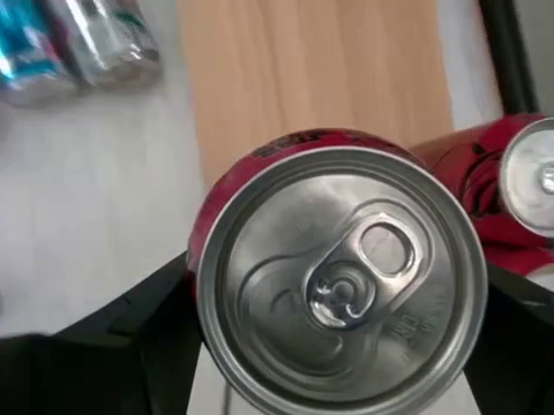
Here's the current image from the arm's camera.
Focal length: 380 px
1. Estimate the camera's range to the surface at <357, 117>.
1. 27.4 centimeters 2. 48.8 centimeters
1
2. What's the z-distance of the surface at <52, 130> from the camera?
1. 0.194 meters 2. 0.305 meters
2
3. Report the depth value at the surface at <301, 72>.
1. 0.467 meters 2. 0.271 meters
2
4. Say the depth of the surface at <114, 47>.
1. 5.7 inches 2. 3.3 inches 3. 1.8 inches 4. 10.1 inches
4
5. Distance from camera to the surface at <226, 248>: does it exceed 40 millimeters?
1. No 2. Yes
2
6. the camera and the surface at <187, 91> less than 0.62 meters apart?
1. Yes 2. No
1
